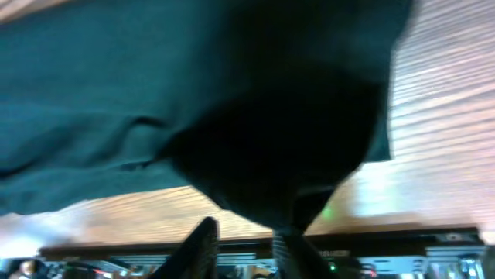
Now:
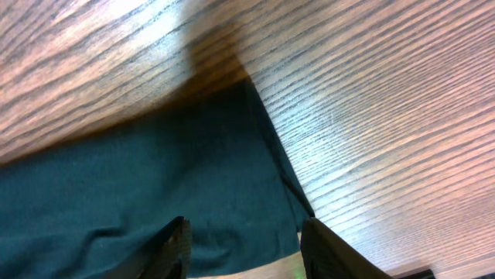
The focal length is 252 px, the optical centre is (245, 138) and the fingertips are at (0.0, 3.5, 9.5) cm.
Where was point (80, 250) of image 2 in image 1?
[118, 135]
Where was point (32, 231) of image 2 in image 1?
[72, 103]
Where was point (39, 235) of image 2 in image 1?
[79, 109]
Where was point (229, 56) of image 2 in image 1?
out of view
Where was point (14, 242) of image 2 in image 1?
[53, 113]
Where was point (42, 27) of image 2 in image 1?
out of view
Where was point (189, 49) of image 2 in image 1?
out of view
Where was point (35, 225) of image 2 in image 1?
[75, 97]
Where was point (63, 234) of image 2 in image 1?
[104, 112]
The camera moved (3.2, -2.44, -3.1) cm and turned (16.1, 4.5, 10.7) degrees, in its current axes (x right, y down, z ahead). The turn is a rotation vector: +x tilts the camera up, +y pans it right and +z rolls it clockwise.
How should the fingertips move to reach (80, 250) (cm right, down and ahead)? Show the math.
In image 1: (118, 135)
Lens distortion: small, but there's too little parallax to triangulate reliably
Depth ~ 19.4 cm
Right of the camera ~ -12.9 cm
Down from the camera ~ 8.8 cm
Offset = (right, down, depth) - fingertips = (-12.9, 8.8, 19.4) - (0.0, 3.5, 9.5) = (-12.9, 5.3, 9.9) cm
Is that point where the fingertips would close? no
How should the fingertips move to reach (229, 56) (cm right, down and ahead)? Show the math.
In image 1: out of view, so can't triangulate
Depth ~ 13.0 cm
Right of the camera = (x - centre x) * depth / focal length = (229 - 245) * 13.0 / 252 = -0.8 cm
Down from the camera = (y - centre y) * depth / focal length = (56 - 138) * 13.0 / 252 = -4.2 cm
Offset = (right, down, depth) - fingertips = (-0.8, -4.2, 13.0) - (0.0, 3.5, 9.5) = (-0.8, -7.7, 3.5) cm
Is that point where the fingertips would close? no
